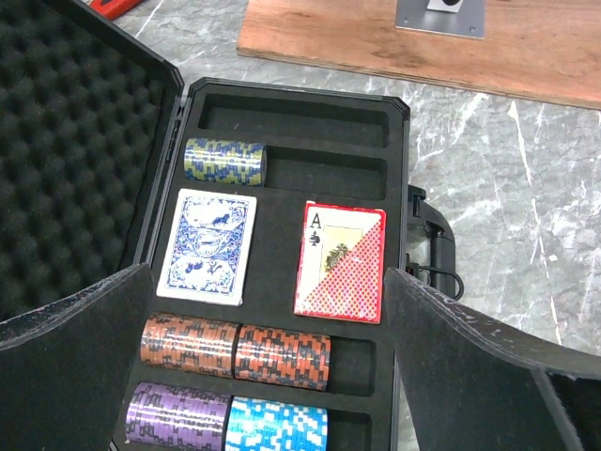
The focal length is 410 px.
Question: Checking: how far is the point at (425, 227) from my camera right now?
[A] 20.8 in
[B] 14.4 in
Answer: B

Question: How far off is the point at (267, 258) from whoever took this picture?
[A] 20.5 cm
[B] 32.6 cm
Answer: B

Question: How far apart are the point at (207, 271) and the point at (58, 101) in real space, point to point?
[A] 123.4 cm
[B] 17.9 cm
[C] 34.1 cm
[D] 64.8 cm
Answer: B

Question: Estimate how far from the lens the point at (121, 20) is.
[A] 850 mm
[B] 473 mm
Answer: B

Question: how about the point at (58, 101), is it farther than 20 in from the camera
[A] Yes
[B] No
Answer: B

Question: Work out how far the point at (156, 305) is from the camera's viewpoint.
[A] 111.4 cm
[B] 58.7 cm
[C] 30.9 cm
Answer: C

